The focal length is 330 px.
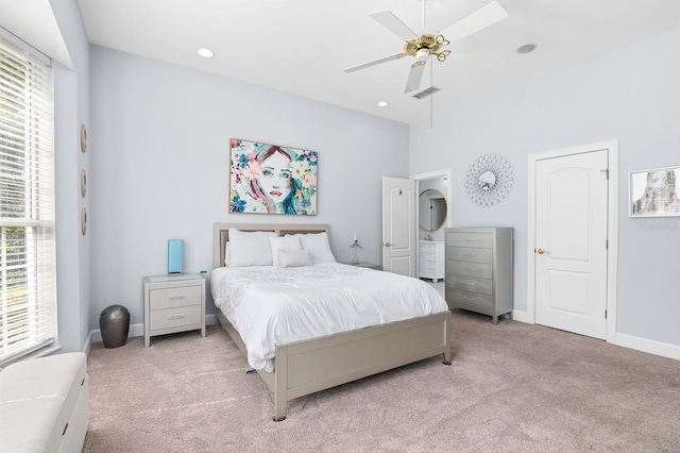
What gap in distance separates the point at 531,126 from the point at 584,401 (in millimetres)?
3076

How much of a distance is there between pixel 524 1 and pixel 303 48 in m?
1.94

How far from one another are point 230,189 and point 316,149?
1366mm

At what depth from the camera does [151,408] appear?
2.10 metres

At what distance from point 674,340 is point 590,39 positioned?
9.35ft

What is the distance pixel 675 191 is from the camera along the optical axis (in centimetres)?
294

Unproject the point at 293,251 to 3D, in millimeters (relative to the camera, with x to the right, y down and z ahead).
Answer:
(-529, 286, 3783)

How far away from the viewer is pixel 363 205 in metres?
5.16

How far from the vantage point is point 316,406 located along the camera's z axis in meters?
2.14

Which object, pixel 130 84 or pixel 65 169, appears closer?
pixel 65 169

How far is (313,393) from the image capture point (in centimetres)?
233

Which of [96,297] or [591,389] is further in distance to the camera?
[96,297]

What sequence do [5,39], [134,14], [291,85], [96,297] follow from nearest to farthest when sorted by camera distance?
[5,39] < [134,14] < [96,297] < [291,85]

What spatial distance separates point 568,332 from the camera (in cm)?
369

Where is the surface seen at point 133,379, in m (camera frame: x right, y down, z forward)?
(-1.57, 1.16, 2.51)

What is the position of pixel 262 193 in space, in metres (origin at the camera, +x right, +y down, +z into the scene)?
(-0.98, -0.43, 4.22)

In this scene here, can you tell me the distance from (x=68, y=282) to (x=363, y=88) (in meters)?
3.68

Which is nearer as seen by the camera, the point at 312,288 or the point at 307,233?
the point at 312,288

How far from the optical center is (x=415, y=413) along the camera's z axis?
6.77 feet

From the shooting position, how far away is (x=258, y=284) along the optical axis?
262cm

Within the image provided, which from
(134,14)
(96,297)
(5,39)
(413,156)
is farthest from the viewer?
(413,156)

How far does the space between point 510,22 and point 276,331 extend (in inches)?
124

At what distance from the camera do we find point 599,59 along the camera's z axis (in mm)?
3434
